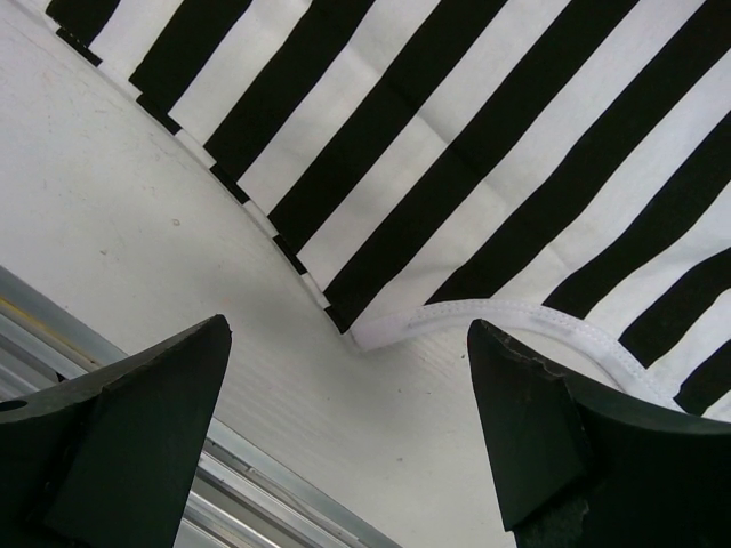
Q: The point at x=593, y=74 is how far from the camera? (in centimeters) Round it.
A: 18 centimeters
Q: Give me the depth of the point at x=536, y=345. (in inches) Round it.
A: 8 inches
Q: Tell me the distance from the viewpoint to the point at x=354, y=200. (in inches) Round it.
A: 8 inches
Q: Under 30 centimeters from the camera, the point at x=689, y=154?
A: Yes
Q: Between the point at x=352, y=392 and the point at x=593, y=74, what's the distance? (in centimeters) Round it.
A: 17 centimeters
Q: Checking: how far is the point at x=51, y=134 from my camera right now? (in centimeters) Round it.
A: 19 centimeters
